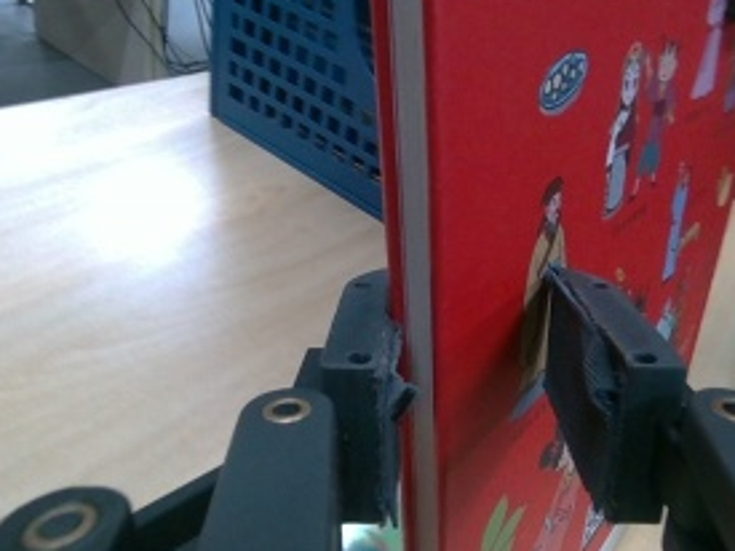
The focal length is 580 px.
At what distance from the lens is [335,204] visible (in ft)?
1.395

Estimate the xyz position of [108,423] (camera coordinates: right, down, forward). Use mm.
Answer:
(-109, 63, 254)

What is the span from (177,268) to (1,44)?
6.299 feet

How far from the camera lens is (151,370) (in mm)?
280

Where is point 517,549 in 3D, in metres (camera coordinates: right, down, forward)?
(0.039, 0.070, 0.145)

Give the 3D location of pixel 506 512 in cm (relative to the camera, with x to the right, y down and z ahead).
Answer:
(3.0, 5.1, 12.1)

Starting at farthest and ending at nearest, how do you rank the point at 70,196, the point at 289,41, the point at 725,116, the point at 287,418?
the point at 289,41
the point at 70,196
the point at 725,116
the point at 287,418

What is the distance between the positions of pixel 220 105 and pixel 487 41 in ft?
1.479

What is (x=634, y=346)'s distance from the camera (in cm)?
7.3

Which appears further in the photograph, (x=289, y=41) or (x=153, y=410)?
(x=289, y=41)

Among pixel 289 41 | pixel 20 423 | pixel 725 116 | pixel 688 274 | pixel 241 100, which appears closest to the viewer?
pixel 725 116

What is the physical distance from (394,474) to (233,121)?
442 mm

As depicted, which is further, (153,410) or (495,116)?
(153,410)

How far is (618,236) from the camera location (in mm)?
139

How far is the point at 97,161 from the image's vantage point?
409mm

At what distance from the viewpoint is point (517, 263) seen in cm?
8.8

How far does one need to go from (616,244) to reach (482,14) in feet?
0.293

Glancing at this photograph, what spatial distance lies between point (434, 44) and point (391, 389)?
0.043 metres

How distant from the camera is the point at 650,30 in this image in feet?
0.346

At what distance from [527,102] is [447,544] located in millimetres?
70

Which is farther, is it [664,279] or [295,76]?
[295,76]

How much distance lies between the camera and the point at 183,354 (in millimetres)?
291

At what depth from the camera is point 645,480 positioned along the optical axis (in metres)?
0.072
